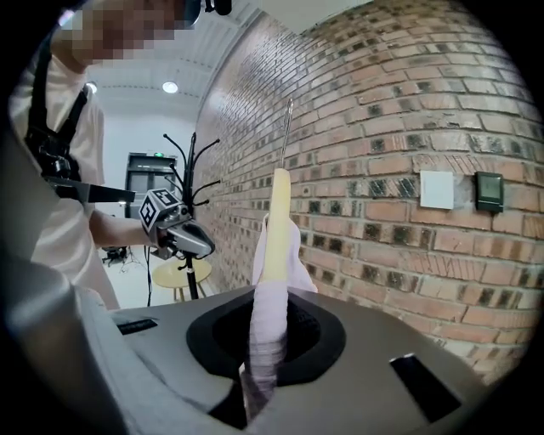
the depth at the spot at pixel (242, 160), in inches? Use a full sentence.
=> The spot at pixel (242, 160) is at a depth of 35.0 inches.
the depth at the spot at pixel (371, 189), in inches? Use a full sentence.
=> The spot at pixel (371, 189) is at a depth of 12.2 inches.
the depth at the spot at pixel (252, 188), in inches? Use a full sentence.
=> The spot at pixel (252, 188) is at a depth of 31.1 inches.
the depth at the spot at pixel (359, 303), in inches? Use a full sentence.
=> The spot at pixel (359, 303) is at a depth of 12.8 inches.
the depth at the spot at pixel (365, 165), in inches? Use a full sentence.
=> The spot at pixel (365, 165) is at a depth of 12.5 inches.
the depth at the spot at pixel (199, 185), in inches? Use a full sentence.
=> The spot at pixel (199, 185) is at a depth of 86.3 inches.
